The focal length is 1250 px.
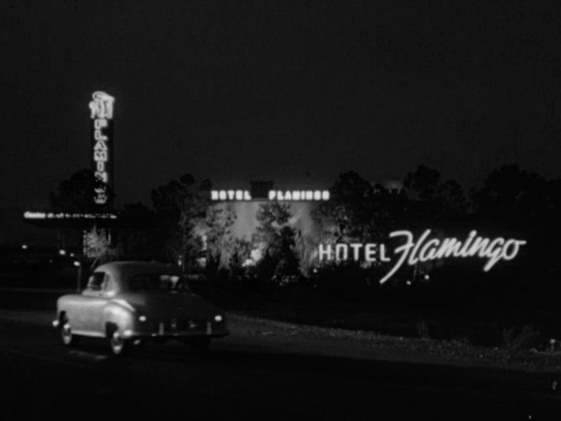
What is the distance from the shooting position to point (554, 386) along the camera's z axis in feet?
61.6

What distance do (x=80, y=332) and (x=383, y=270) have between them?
48798mm

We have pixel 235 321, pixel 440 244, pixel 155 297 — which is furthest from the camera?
pixel 440 244

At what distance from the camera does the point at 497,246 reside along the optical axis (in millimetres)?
63160

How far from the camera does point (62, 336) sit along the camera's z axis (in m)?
24.7

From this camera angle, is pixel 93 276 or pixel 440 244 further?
pixel 440 244

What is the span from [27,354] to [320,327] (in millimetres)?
12796

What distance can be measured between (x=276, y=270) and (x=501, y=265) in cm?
1390

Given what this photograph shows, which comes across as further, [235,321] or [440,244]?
[440,244]

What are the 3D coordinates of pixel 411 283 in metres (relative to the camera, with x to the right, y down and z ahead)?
(7.35, 4.09, 70.03)

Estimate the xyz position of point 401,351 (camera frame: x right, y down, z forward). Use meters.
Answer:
(2.38, 2.77, 24.61)

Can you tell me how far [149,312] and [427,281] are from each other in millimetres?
50884

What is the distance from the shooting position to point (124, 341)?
71.3ft

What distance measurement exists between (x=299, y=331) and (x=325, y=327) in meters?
5.33

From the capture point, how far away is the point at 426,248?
63592mm

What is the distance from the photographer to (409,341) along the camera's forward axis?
92.8 ft

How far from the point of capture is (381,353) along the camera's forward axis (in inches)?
937

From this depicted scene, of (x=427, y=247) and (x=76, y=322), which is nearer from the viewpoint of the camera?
(x=76, y=322)

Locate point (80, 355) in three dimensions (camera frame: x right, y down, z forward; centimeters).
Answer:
(-358, 259, 2229)

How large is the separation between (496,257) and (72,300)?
137ft

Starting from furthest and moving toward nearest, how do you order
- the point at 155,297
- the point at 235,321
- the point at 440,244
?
the point at 440,244
the point at 235,321
the point at 155,297

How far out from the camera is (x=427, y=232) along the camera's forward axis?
62.4 metres

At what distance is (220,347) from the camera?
976 inches
